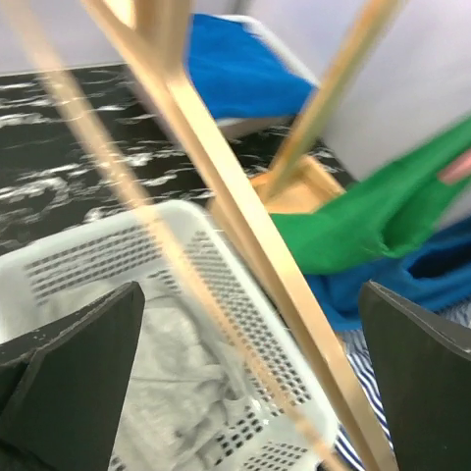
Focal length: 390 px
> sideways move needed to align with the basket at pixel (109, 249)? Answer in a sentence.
The lateral move that lines the hand up with the basket at pixel (109, 249) is 6.8 inches left.
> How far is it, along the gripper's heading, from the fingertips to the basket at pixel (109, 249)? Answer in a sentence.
Measured along the approach axis, the fingertips are short of the basket at pixel (109, 249) by 8.4 inches.
